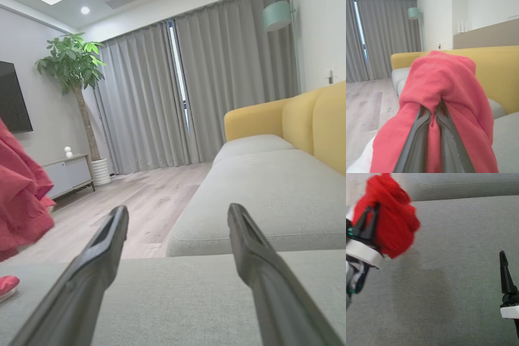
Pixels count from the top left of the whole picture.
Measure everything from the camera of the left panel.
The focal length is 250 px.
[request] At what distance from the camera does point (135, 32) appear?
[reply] 143.1 inches
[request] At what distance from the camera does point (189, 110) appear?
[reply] 144.1 inches
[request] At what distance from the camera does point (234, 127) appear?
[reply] 107.4 inches
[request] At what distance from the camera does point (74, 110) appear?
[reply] 137.2 inches
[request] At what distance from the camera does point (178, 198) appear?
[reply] 84.4 inches
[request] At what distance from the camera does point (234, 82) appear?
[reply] 134.0 inches
